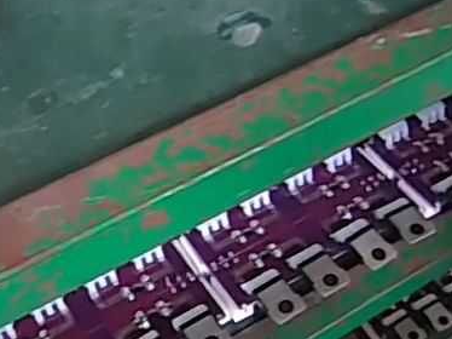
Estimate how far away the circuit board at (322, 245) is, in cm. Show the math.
Opposite edges: (209, 289), (397, 187)
Physical size ≈ 10.0 cm
Apparent size = sqrt((397 - 209)^2 + (289 - 187)^2) = 214 px
Focal length ≈ 700 px
Depth = focal length * physical size / apparent size = 700 * 10.0 / 214 = 32.7 cm
